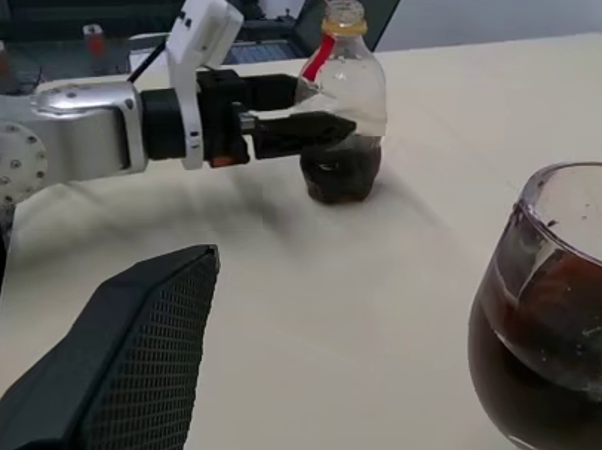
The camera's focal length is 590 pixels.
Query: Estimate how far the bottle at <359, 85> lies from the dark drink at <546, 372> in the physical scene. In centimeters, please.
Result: The straight-line distance between the dark drink at <546, 372> and the bottle at <359, 85> is 31.3 cm.
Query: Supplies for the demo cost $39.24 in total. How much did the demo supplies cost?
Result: $39.24
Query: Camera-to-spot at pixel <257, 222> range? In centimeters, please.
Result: The photo places the spot at pixel <257, 222> at a depth of 45.4 cm.
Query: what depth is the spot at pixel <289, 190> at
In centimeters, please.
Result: From where the picture was taken, the spot at pixel <289, 190> is about 48.7 cm away.
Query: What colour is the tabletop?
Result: Cream or off-white
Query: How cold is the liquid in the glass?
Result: I can't tell its temperature from a photo.
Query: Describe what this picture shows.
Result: A robot arm's gripper is at a clear bottle with some dark liquid in it on a pale table, with a glass of dark liquid at the right and part of another black gripper in the foreground.
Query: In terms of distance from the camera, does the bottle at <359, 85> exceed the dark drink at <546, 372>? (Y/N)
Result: Y
